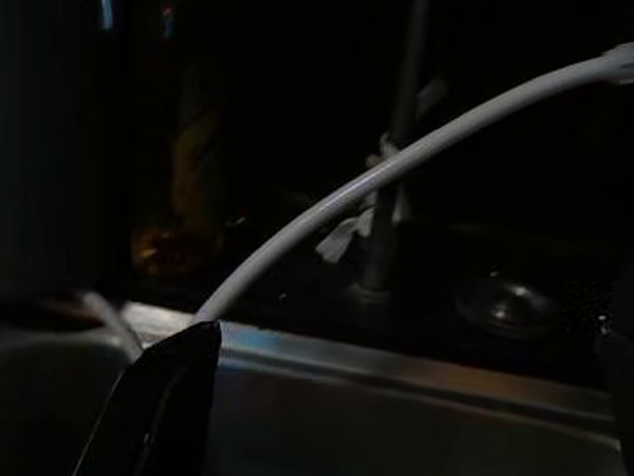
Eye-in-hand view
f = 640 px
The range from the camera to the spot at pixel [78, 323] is 449 millimeters.
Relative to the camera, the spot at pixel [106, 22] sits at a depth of 274 millimeters.
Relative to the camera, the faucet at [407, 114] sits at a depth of 428 millimeters.
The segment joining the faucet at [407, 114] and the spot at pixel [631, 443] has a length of 356 millimeters.
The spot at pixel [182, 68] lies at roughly 418 millimeters from the camera.
